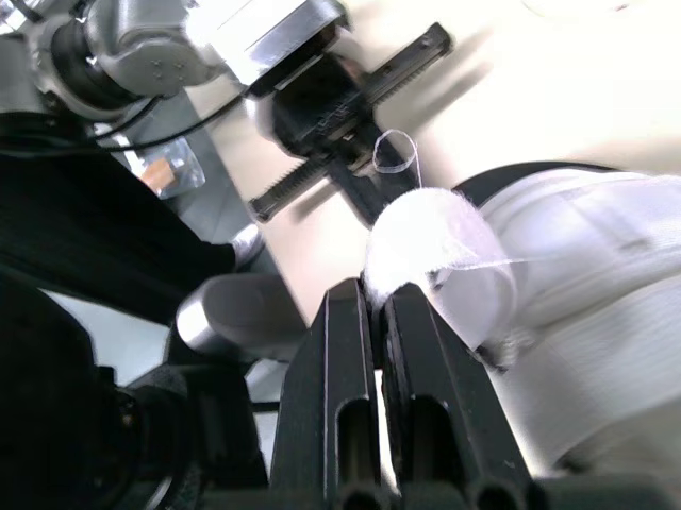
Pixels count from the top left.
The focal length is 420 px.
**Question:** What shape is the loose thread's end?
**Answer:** A thin loop

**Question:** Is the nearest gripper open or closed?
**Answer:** It is closed, or nearly so, on the white fabric.

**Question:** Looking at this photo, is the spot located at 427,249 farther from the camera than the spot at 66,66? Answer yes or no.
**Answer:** No

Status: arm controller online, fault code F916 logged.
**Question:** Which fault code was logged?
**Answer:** F916

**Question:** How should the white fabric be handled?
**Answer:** Grip it gently and pull slowly so the loose threads don't snag.

